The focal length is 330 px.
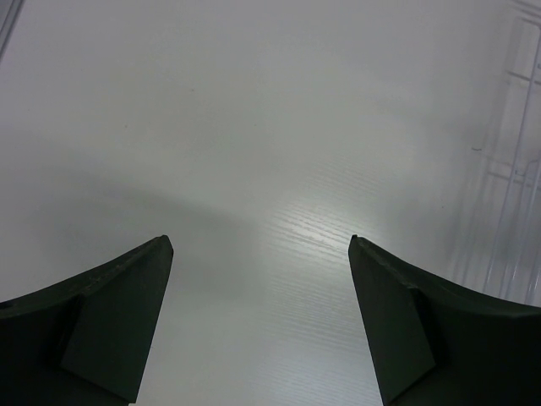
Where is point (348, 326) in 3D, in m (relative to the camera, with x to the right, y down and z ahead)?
(0.070, 0.116, 0.310)

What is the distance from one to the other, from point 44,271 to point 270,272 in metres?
0.194

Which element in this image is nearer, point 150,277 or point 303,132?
point 150,277

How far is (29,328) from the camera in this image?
2.49 inches

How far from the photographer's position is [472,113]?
33.7cm

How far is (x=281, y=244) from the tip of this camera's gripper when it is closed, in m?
0.158

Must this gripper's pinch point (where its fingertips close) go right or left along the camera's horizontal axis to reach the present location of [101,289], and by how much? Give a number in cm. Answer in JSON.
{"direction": "left", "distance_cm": 4.0}

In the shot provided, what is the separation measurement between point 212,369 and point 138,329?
0.679ft

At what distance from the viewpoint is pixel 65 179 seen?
28.4 centimetres

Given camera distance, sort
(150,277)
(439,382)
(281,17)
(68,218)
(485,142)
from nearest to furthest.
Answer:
(439,382), (150,277), (68,218), (281,17), (485,142)

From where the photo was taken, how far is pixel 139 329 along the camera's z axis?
0.374 ft

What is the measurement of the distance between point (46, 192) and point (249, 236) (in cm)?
17.9

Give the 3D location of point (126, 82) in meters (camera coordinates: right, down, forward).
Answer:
(-0.132, -0.108, 0.294)

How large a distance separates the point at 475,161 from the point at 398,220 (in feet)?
0.342

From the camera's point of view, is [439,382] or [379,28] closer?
[439,382]

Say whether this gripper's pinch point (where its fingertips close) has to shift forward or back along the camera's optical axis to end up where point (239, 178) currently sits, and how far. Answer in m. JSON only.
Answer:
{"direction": "forward", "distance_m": 0.154}

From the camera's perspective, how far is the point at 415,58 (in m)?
0.331

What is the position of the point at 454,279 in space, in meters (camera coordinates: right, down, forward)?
(0.179, 0.076, 0.326)

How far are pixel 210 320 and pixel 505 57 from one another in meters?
0.398

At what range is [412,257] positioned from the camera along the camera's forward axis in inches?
12.67

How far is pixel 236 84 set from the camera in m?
0.307

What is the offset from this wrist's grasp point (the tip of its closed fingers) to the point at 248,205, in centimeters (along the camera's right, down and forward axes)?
(-1.7, -1.7, 15.4)

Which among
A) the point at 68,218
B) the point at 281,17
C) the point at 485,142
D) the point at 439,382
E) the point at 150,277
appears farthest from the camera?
the point at 485,142

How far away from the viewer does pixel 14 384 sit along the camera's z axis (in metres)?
0.063

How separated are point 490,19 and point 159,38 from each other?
33.8 centimetres

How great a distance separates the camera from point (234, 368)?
295mm
